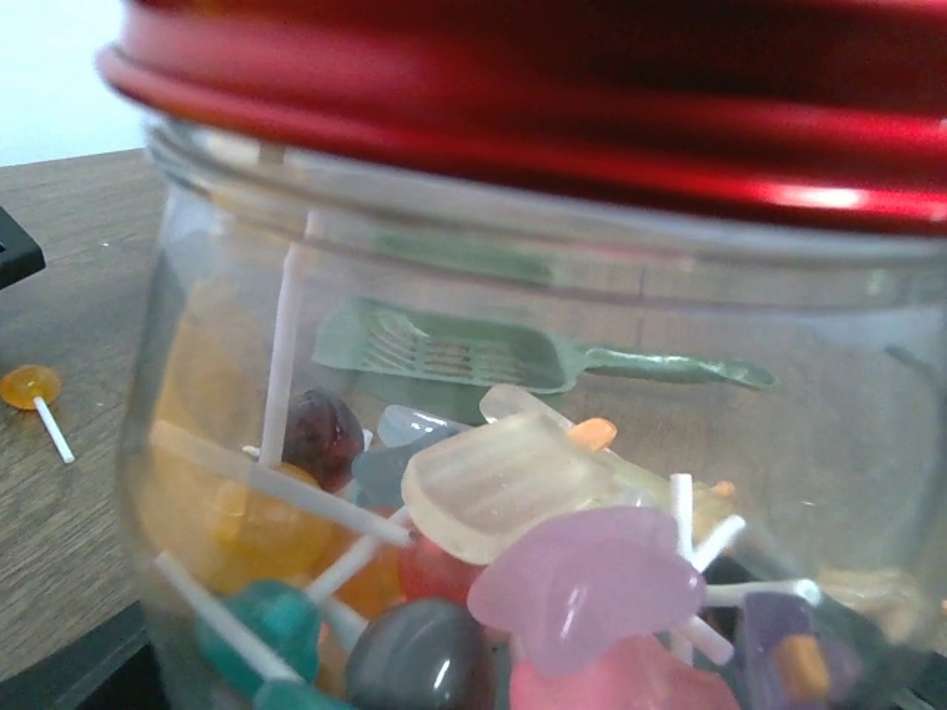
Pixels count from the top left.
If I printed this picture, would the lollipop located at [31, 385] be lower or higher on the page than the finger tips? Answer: The lollipop located at [31, 385] is higher in the picture.
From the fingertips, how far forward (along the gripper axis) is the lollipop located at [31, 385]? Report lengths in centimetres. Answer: 8.9 centimeters more.
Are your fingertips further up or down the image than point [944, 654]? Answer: The fingertips are further up in the image.
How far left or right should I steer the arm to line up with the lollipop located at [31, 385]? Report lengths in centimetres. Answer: Maybe 14.2 centimeters left.
